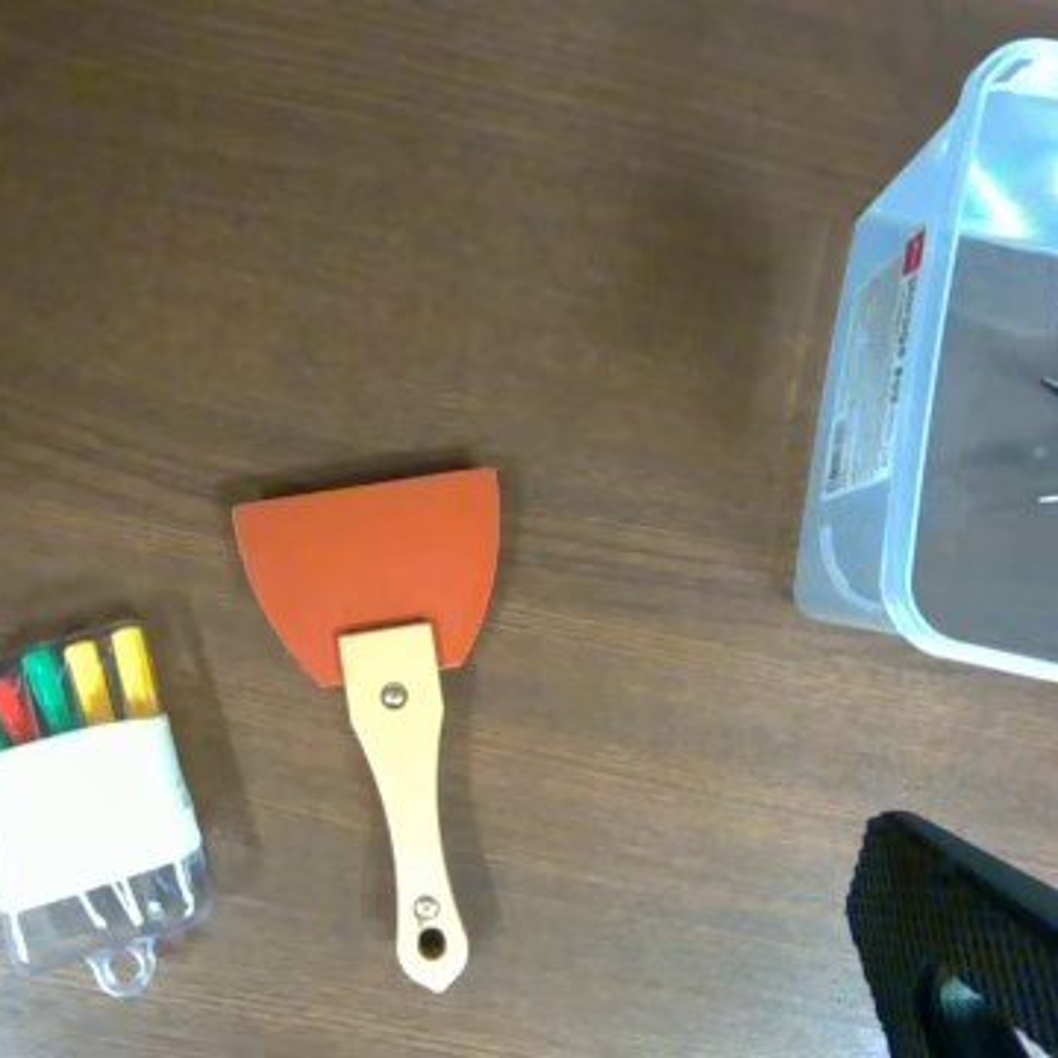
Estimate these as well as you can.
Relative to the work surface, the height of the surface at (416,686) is 17mm.
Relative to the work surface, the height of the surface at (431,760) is 16mm.
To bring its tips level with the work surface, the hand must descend 266mm.
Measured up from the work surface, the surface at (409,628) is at 17mm.
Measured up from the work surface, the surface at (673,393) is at 0mm.
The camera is 365mm above the work surface.
